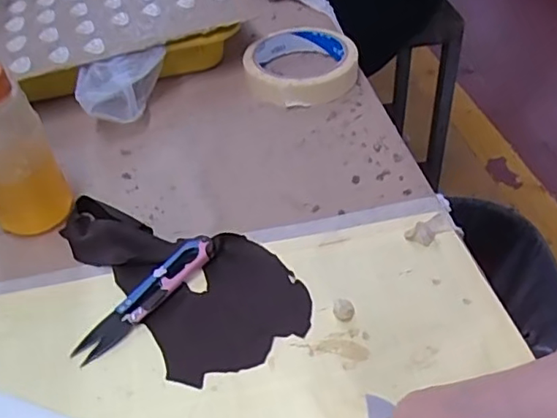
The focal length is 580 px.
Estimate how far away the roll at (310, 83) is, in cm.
51.1
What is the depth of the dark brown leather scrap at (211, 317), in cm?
35.2
